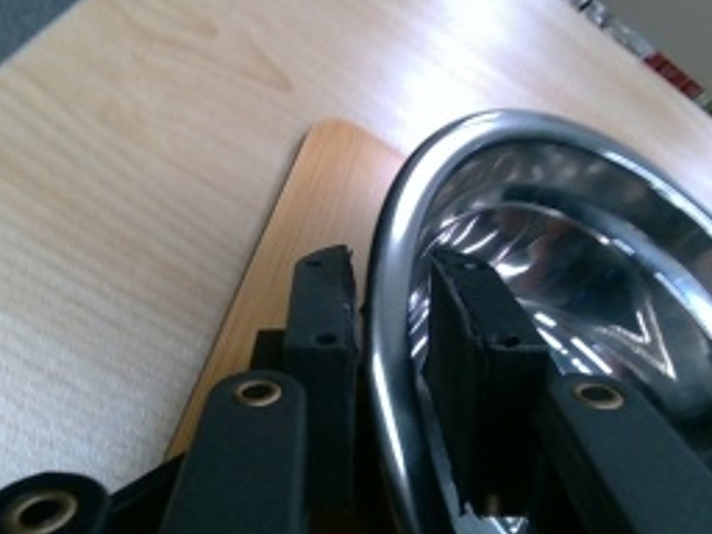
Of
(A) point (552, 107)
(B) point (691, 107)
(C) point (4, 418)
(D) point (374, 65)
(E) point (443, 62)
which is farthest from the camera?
(B) point (691, 107)

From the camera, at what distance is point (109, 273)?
0.118 metres

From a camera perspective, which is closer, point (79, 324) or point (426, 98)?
point (79, 324)

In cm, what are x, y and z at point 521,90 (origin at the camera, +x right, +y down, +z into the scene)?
(6.7, -7.2, 24.7)

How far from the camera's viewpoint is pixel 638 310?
0.169m

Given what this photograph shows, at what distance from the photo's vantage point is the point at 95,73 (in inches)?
5.56

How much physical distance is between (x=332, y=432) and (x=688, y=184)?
0.270 meters

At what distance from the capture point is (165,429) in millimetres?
109

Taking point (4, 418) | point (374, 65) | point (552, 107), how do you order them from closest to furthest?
point (4, 418), point (374, 65), point (552, 107)

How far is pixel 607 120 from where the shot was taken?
275 mm

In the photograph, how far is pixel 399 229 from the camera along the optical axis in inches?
3.58

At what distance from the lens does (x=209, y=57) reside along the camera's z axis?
164mm

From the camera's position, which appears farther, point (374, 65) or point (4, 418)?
point (374, 65)

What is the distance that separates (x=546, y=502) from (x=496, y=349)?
18mm

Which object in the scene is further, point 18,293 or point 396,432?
point 18,293

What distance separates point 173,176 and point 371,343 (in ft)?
0.261

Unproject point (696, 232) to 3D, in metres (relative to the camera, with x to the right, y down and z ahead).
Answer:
(0.092, -0.009, 0.166)

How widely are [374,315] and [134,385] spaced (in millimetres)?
54

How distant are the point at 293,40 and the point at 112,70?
62 millimetres

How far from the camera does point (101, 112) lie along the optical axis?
0.136 metres

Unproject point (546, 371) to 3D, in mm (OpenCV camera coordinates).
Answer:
(23, 13, 75)

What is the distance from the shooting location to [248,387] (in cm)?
7.0

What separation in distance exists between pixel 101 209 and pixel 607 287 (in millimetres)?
131
